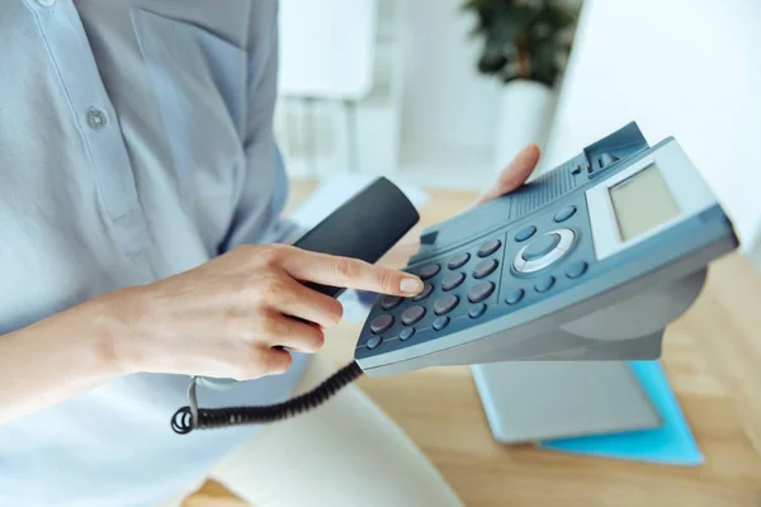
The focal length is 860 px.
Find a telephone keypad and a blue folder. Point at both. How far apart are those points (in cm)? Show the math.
Telephone keypad: pixel (487, 280), depth ~ 45.2 cm
Blue folder: pixel (646, 440), depth ~ 60.8 cm
Gap in the image plane ~ 17.7 cm
Depth gap = 60.8 - 45.2 = 15.6 cm
Total distance = sqrt(gap in the image plane**2 + depth gap**2) = sqrt(17.7**2 + 15.6**2) = 23.6 cm
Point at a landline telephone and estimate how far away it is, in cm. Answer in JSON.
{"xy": [525, 270], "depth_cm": 43.6}
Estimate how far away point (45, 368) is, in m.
0.474
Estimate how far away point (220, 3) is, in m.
0.550
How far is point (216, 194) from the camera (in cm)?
58.1
